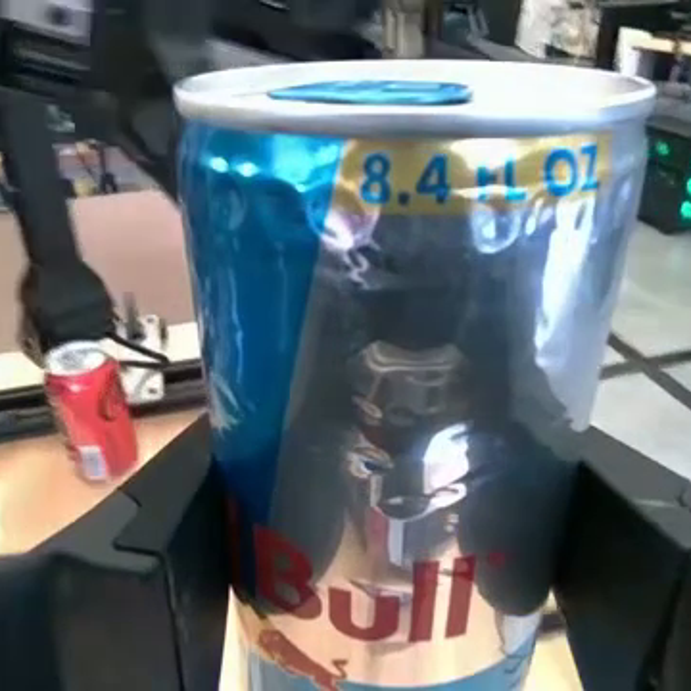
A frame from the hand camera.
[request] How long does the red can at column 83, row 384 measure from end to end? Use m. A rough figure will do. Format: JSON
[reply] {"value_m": 0.13}
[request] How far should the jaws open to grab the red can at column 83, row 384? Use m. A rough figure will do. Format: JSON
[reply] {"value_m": 0.06}
